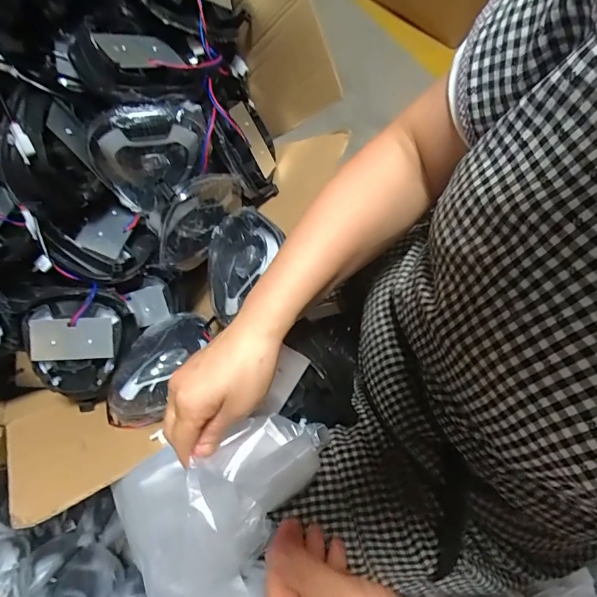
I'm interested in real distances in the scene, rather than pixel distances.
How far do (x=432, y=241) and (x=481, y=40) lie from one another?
0.135 meters

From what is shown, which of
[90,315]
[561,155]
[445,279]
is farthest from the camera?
[90,315]

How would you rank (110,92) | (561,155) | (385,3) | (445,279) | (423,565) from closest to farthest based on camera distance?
(561,155)
(445,279)
(423,565)
(110,92)
(385,3)

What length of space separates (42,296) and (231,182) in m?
0.272

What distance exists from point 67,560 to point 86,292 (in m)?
0.407

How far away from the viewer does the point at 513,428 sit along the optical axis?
0.248 meters

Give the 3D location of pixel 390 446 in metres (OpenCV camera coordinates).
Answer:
(0.094, 0.151, 0.424)

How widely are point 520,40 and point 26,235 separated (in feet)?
1.836

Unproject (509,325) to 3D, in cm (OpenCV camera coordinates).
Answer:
(12.2, 1.5, 24.0)

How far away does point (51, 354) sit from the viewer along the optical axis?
0.508 meters

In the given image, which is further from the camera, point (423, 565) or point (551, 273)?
point (423, 565)

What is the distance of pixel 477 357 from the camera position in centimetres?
25.9

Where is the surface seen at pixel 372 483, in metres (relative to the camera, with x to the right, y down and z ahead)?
(0.073, 0.182, 0.409)

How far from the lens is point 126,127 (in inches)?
18.47

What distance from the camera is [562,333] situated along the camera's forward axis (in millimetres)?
212

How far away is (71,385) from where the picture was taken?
0.522m

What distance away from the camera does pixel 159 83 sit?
480 millimetres

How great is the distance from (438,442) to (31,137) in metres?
0.521

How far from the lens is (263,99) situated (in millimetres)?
625

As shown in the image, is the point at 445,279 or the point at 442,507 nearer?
the point at 445,279

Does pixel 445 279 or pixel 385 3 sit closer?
pixel 445 279

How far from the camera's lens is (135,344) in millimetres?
536

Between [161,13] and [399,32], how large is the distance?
90.0 cm
